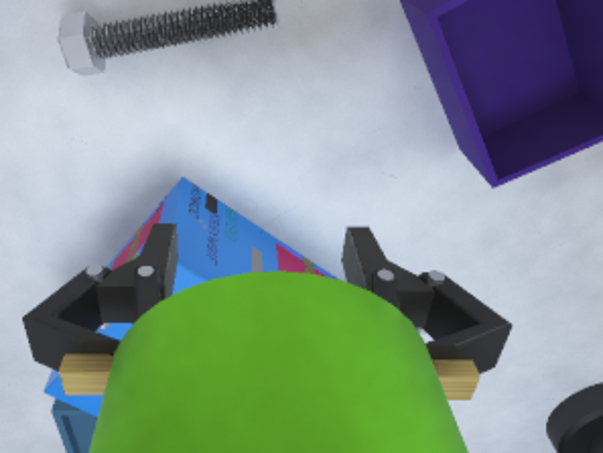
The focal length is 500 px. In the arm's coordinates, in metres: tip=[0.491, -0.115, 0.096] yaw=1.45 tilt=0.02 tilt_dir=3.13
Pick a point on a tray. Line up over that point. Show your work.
Tray: pixel (526, 47)
Spot straight below the gripper: (253, 124)
Gap right in the picture ≈ 0.131 m
Gap up in the picture ≈ 0.045 m
Picture right, in the arm's axes = (cos(yaw), sin(yaw)) = (cos(1.45), sin(1.45)) = (0.121, 0.993)
Picture up, in the arm's axes = (-sin(yaw), cos(yaw)) = (-0.993, 0.121)
Move = gap right × picture right + gap up × picture up = 0.131 × (0.121, 0.993) + 0.045 × (-0.993, 0.121) = (-0.029, 0.136) m
New position = tip + move = (0.491, -0.115) + (-0.029, 0.136) = (0.462, 0.021) m
Distance to move = √((-0.029)² + 0.136²) = 0.139 m
Lined up already (within 0.02 m)? 0.139 ≥ 0.02, so no
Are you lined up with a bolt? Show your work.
Bolt: pixel (155, 31)
Spot straight below the gripper: (253, 124)
Gap right in the picture ≈ -0.047 m
Gap up in the picture ≈ 0.052 m
Picture right, in the arm's axes = (cos(yaw), sin(yaw)) = (cos(1.45), sin(1.45)) = (0.121, 0.993)
Picture up, in the arm's axes = (-sin(yaw), cos(yaw)) = (-0.993, 0.121)
Move = gap right × picture right + gap up × picture up = -0.047 × (0.121, 0.993) + 0.052 × (-0.993, 0.121) = (-0.057, -0.040) m
New position = tip + move = (0.491, -0.115) + (-0.057, -0.040) = (0.434, -0.155) m
Distance to move = √((-0.057)² + (-0.040)²) = 0.070 m
Lined up (within 0.02 m)? 0.070 ≥ 0.02, so no
